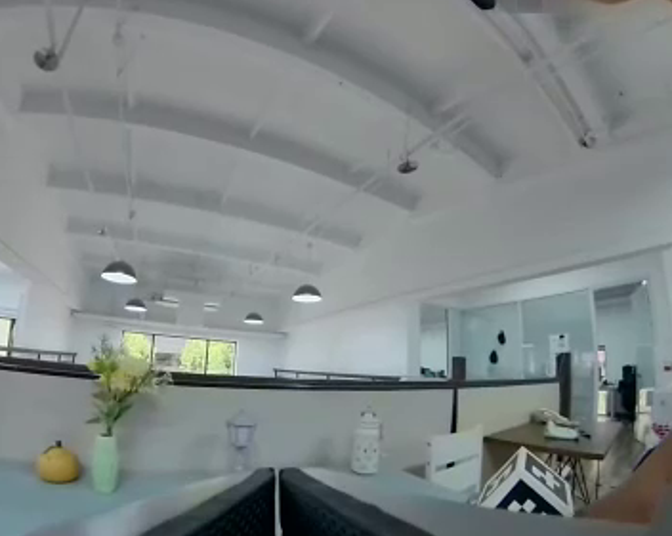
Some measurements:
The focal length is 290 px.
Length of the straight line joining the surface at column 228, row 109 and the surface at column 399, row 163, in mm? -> Roughly 1975 mm.
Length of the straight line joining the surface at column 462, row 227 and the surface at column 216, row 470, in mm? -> Roughly 4433 mm.
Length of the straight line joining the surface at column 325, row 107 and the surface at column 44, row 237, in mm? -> Roughly 4470 mm.
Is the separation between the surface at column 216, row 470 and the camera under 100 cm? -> Yes.
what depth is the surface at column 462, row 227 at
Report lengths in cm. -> Roughly 428.8 cm.
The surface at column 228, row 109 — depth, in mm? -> Roughly 3055 mm.
